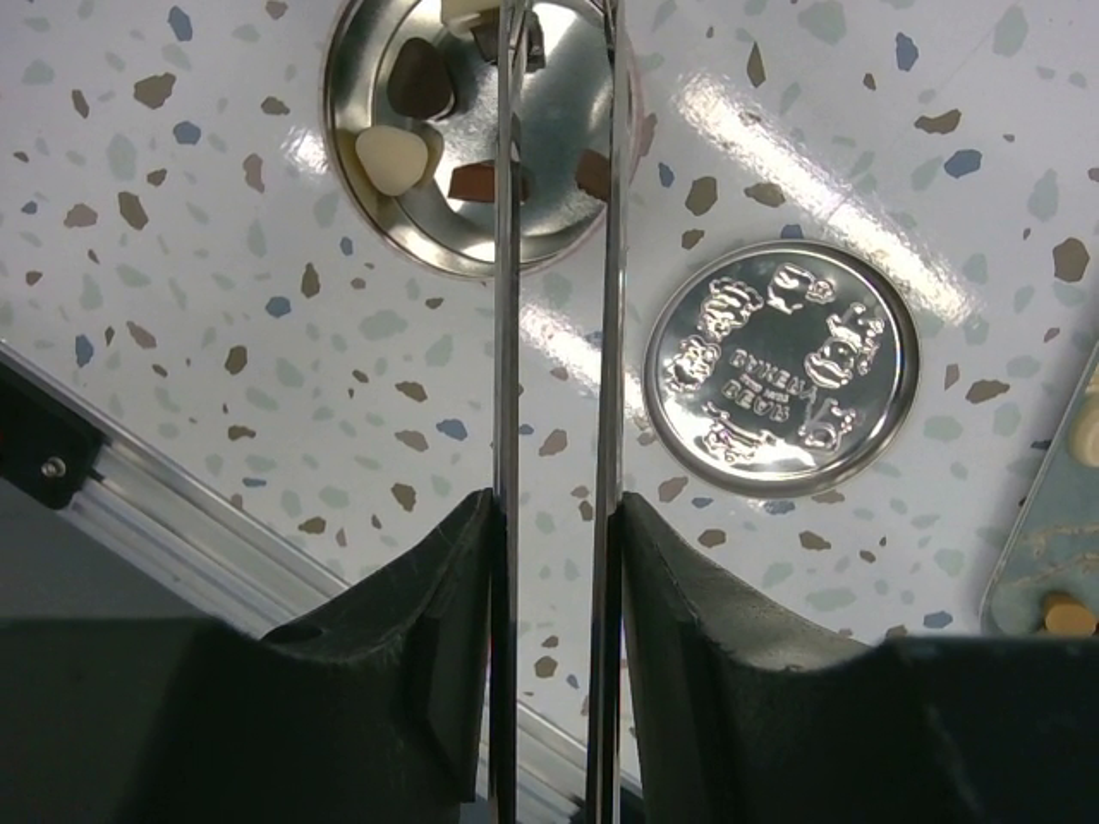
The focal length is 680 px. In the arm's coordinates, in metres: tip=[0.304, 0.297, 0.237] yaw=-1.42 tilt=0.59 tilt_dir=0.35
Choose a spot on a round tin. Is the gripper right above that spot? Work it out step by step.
Round tin: at (783, 359)
Spot straight below the gripper: (618, 332)
Offset right in the image ≈ 0.087 m
Offset up in the image ≈ -0.012 m
Image right, in the arm's axes = (cos(yaw), sin(yaw)) = (cos(-1.42), sin(-1.42)) = (0.150, -0.989)
Image up, in the arm's axes = (-sin(yaw), cos(yaw)) = (0.989, 0.150)
Move = offset right × image right + offset up × image up = 0.087 × (0.150, -0.989) + (-0.012) × (0.989, 0.150) = (0.001, -0.088) m
Target = tip + move = (0.304, 0.297) + (0.001, -0.088) = (0.305, 0.209) m
Length of the move = √(0.001² + (-0.088)²) = 0.088 m
Lined up (within 0.02 m)? 0.088 ≥ 0.02, so no
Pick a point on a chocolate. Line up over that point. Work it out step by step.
Chocolate: at (421, 86)
Spot straight below the gripper: (618, 332)
Offset right in the image ≈ -0.089 m
Offset up in the image ≈ 0.117 m
Image right, in the arm's axes = (cos(yaw), sin(yaw)) = (cos(-1.42), sin(-1.42)) = (0.150, -0.989)
Image up, in the arm's axes = (-sin(yaw), cos(yaw)) = (0.989, 0.150)
Move = offset right × image right + offset up × image up = -0.089 × (0.150, -0.989) + 0.117 × (0.989, 0.150) = (0.102, 0.106) m
Target = tip + move = (0.304, 0.297) + (0.102, 0.106) = (0.406, 0.403) m
Length of the move = √(0.102² + 0.106²) = 0.147 m
Lined up before moving (within 0.02 m)? 0.147 ≥ 0.02, so no
